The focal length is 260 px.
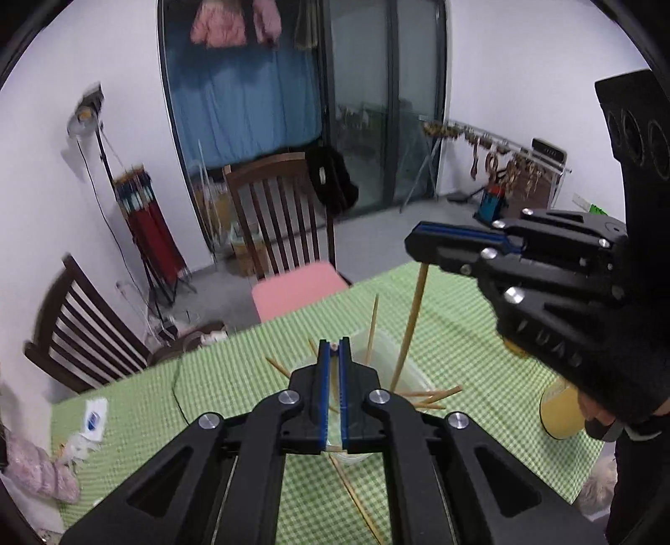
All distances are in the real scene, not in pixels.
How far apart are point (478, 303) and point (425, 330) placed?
188 mm

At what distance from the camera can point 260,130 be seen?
244.6cm

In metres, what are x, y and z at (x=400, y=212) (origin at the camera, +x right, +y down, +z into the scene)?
(0.676, -0.701, 2.413)

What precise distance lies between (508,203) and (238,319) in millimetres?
2595

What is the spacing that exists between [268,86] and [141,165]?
1.874 metres

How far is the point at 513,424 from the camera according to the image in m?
0.370

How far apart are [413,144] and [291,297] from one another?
78.60 inches

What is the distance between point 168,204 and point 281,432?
175.7 cm

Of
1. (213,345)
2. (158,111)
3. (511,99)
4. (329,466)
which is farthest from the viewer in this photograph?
(511,99)

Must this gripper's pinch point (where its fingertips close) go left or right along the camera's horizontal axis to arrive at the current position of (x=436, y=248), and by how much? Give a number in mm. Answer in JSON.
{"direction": "right", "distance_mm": 59}

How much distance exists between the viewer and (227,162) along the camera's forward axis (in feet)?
8.187

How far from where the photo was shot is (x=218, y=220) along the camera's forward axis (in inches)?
80.00

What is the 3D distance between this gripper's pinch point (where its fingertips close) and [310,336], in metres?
0.453

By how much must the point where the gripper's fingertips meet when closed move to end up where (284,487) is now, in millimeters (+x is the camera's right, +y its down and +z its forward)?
(-82, 316, 206)

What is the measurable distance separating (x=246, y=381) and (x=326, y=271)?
0.687 metres

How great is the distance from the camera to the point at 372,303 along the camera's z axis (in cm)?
63.2

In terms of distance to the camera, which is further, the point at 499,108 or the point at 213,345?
the point at 499,108

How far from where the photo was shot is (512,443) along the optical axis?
0.343 meters

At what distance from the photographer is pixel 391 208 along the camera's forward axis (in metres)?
2.471

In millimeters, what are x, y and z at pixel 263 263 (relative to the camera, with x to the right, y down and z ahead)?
(-470, -137, 1708)

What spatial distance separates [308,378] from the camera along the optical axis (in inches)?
4.07

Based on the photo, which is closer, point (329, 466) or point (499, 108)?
point (329, 466)

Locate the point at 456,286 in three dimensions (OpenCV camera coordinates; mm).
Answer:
(344, 7, 658)

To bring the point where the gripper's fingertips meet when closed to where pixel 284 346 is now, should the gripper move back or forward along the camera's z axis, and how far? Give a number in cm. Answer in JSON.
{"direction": "forward", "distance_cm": 42.3}

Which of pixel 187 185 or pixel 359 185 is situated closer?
pixel 187 185

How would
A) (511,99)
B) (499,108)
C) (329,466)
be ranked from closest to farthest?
(329,466)
(511,99)
(499,108)

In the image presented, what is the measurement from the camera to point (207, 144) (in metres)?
2.254
